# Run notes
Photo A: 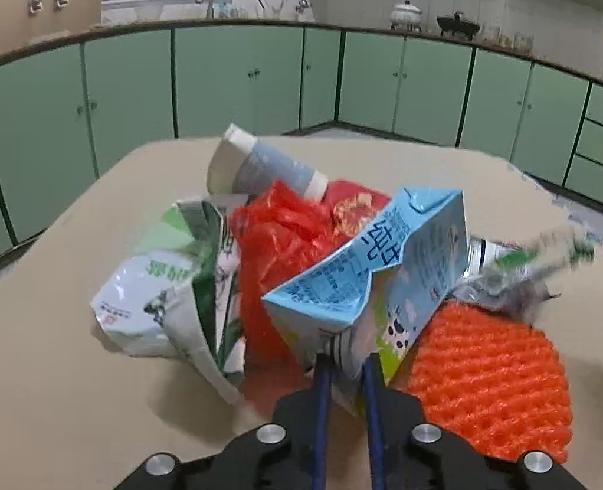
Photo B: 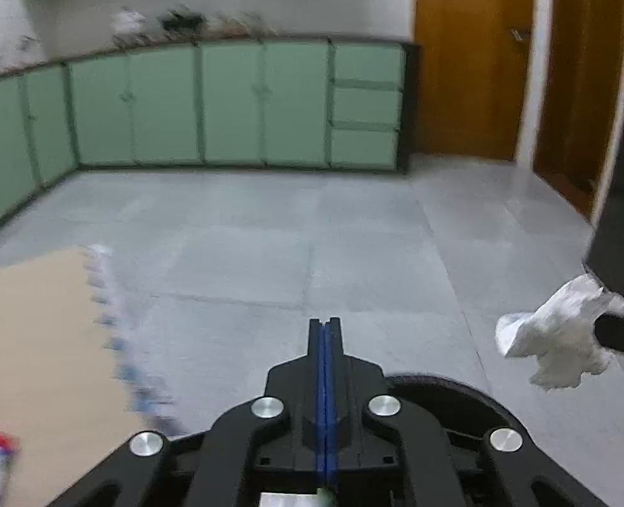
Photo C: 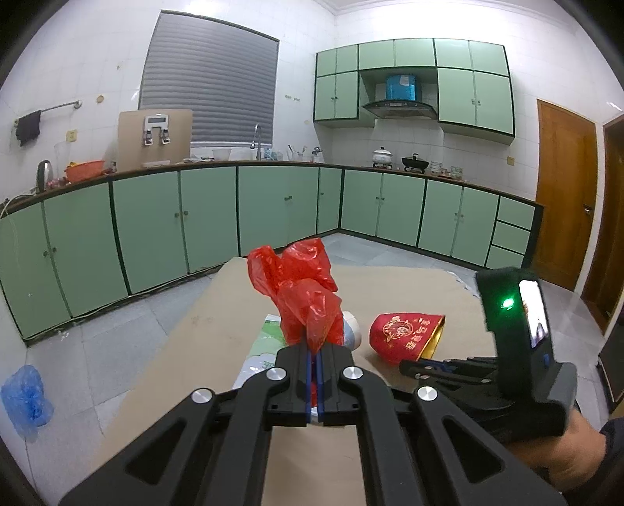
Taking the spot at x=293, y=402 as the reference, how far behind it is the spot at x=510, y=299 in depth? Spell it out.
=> Twenty-six millimetres.
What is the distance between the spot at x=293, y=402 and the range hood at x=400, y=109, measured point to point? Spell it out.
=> Two thousand seven hundred thirty-four millimetres.
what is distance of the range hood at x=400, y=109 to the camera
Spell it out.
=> Two thousand seven millimetres.
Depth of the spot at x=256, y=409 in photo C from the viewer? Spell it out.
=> Sixty-five millimetres.
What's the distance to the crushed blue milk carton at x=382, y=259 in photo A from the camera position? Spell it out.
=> One hundred forty millimetres.
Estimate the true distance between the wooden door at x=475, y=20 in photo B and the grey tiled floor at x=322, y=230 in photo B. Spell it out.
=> One thousand eight hundred fifty-nine millimetres.
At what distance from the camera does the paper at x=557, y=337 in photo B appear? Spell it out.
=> One hundred sixty-five millimetres.
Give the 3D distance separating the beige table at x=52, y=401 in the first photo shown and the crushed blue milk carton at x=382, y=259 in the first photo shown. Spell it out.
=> One hundred eighty-five millimetres.
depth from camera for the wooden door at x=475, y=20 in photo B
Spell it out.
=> Two thousand one hundred three millimetres.
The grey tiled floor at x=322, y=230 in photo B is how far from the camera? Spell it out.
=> One thousand six hundred twenty-six millimetres.
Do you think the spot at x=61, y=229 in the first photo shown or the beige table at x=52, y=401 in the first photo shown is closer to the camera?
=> The beige table at x=52, y=401 in the first photo shown.
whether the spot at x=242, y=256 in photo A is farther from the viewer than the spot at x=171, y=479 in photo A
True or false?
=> True.
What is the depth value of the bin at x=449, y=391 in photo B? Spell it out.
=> Five hundred forty-three millimetres.
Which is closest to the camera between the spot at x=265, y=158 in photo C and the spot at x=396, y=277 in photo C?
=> The spot at x=396, y=277 in photo C.
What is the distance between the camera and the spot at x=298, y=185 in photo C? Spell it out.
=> Two thousand forty-three millimetres.
